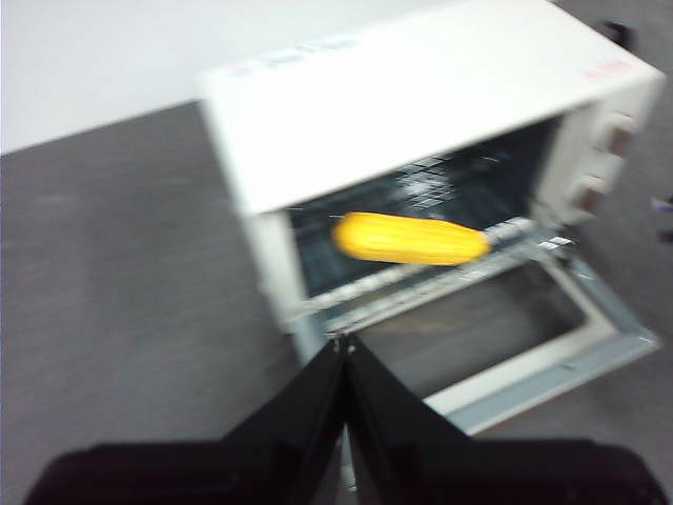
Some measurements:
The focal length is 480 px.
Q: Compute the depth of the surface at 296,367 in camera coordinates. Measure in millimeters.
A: About 475 mm from the camera.
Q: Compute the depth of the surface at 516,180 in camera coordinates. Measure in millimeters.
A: About 499 mm from the camera.
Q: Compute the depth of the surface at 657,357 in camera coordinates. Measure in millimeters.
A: About 450 mm from the camera.
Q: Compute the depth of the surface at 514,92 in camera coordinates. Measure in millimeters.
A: About 386 mm from the camera.
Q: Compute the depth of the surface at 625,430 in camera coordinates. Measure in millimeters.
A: About 412 mm from the camera.
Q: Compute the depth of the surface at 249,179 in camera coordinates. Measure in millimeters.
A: About 353 mm from the camera.
